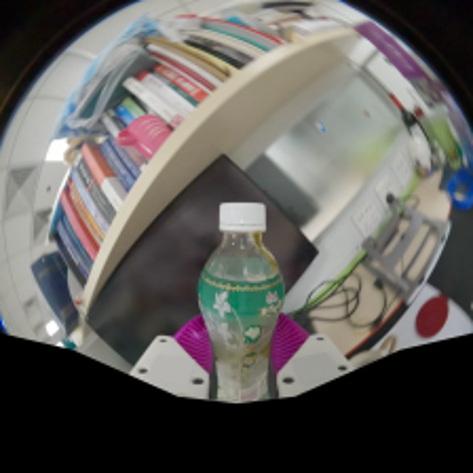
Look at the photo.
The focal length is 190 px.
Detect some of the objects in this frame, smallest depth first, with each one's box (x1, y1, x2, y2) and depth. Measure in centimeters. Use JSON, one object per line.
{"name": "book", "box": [122, 78, 184, 129], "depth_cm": 22.5}
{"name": "book", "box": [82, 144, 127, 211], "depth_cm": 29.0}
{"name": "book", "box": [108, 137, 141, 179], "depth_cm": 31.2}
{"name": "book", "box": [99, 137, 135, 192], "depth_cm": 31.3}
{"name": "black monitor", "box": [87, 156, 317, 365], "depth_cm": 35.1}
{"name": "white power outlet", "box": [353, 201, 382, 239], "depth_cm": 41.6}

